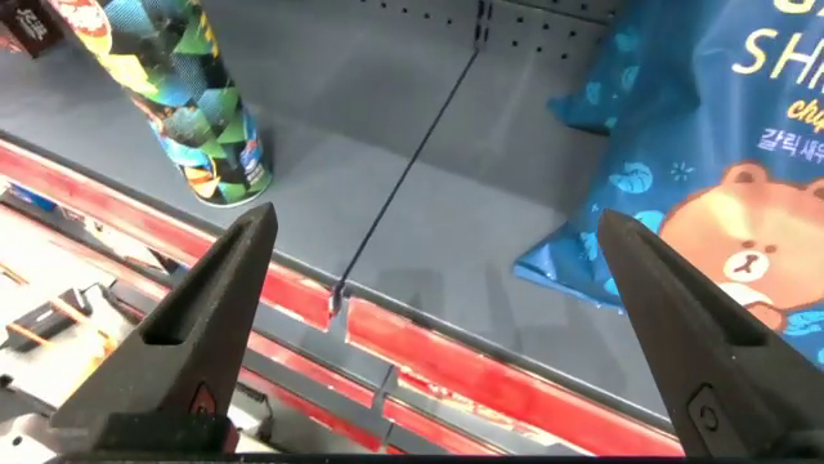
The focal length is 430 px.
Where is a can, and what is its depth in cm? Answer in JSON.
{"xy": [147, 38], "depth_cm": 20.3}
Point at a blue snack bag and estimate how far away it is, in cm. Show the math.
Position in the image: (587, 110)
Edges: (572, 125), (652, 24)
Apparent size = sqrt((652 - 572)^2 + (125 - 24)^2) = 129 px
Actual size ≈ 9.6 cm
Depth = focal length * actual size / apparent size = 430 * 9.6 / 129 = 32.0 cm
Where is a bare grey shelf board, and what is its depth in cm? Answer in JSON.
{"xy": [487, 195], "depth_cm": 33.1}
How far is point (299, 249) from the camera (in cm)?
30.8
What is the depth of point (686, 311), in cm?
8.4
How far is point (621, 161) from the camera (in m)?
0.239
